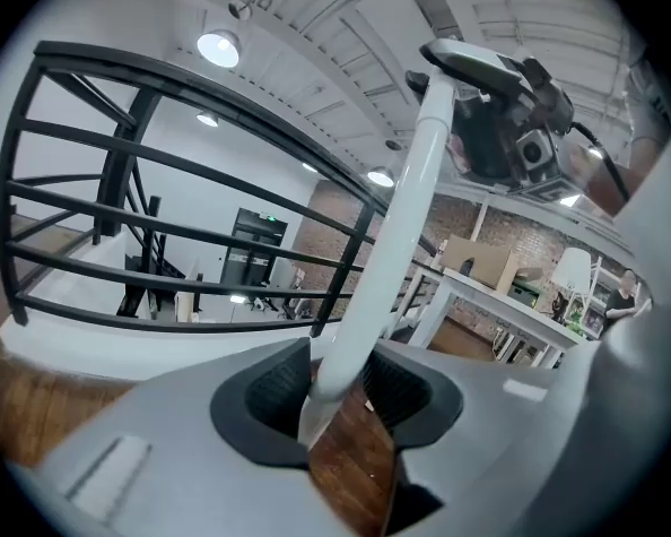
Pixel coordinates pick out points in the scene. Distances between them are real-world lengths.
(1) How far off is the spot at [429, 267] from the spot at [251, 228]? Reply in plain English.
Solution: The distance separating the spot at [251, 228] and the spot at [429, 267] is roughly 19.3ft.
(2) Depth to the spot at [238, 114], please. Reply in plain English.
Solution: The spot at [238, 114] has a depth from the camera of 1.1ft.
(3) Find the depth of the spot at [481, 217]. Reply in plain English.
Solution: From the viewpoint of this photo, the spot at [481, 217] is 8.5ft away.
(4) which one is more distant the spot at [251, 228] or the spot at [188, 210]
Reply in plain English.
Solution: In terms of distance to the camera, between the spot at [251, 228] and the spot at [188, 210] the larger belongs to the spot at [251, 228].
